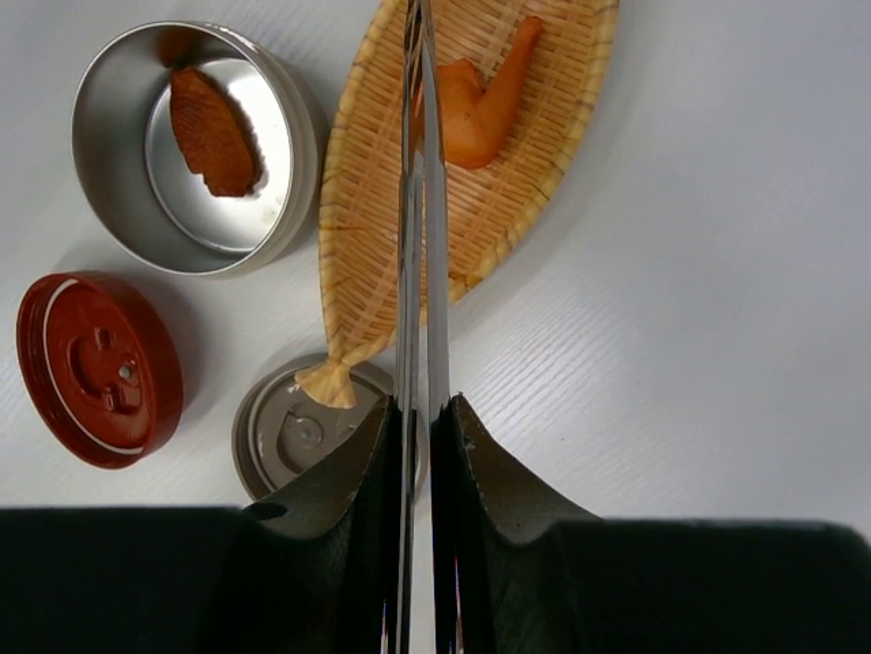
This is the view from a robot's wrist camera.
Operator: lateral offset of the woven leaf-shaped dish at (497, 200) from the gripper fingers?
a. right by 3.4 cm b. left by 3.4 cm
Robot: a. right by 3.4 cm
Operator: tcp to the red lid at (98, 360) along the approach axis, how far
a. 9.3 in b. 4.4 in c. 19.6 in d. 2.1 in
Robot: b. 4.4 in
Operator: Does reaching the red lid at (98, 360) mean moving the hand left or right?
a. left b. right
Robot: a. left
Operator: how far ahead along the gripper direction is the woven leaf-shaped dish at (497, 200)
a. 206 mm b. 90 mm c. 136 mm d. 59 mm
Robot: c. 136 mm
